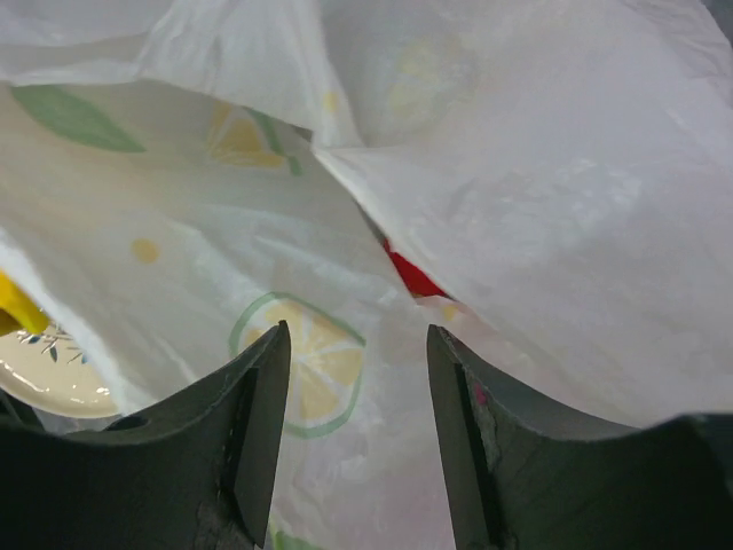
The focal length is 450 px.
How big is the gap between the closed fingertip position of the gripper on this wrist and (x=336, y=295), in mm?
66

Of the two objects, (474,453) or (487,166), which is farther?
(487,166)

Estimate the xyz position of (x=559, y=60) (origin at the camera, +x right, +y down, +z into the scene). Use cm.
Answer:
(7.9, -8.8, 18.0)

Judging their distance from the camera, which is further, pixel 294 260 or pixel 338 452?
pixel 294 260

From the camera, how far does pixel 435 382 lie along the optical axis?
0.430 ft

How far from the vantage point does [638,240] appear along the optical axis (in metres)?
0.181

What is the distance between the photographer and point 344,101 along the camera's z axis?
20.4 cm

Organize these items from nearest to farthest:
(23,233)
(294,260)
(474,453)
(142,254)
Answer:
1. (474,453)
2. (23,233)
3. (142,254)
4. (294,260)

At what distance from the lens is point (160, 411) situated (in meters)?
0.082

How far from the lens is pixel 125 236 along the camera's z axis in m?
0.192

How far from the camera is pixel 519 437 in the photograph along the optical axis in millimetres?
64

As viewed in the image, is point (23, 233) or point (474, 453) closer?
point (474, 453)

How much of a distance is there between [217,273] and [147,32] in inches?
3.96

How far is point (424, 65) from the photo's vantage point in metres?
0.198

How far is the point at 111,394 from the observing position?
0.510 feet

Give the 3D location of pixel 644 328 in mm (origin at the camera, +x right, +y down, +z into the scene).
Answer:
(118, 22, 187)

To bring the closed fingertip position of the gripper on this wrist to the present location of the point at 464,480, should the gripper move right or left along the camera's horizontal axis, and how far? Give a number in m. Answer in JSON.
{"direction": "right", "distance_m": 0.023}

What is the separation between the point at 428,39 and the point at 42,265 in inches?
7.04

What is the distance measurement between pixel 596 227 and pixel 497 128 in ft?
0.188

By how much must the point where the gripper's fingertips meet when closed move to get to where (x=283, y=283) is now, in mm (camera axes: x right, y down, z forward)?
(-35, -17, 57)

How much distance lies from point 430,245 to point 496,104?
0.070m

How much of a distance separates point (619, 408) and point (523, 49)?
0.153 m

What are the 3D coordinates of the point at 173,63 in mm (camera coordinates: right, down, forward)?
(-78, -87, 182)

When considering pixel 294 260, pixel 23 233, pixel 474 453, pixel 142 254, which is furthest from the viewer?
pixel 294 260

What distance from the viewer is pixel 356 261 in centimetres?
22.9

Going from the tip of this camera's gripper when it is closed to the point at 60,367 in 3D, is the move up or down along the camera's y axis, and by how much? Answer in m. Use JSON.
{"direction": "down", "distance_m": 0.050}

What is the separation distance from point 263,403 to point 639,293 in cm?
16.2
